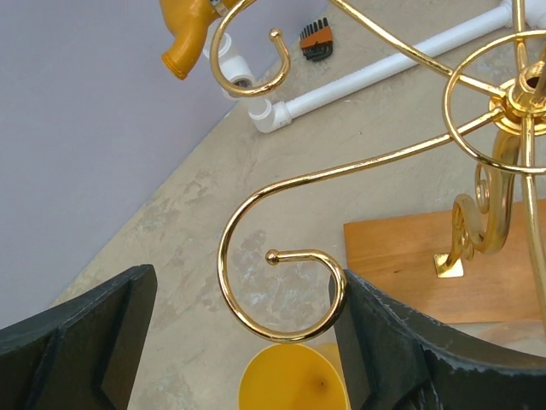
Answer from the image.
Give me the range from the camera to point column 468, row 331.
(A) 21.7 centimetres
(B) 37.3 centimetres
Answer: B
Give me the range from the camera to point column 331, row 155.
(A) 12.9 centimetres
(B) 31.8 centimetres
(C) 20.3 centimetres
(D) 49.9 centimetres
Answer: D
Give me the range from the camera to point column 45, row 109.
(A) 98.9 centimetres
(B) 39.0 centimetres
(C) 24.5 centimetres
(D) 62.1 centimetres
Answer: B
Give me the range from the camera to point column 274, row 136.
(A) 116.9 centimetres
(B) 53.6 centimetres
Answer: B
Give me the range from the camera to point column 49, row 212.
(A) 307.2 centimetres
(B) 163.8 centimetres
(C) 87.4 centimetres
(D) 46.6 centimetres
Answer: D
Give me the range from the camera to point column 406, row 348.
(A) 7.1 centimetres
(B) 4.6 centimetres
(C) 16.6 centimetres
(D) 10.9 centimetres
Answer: A
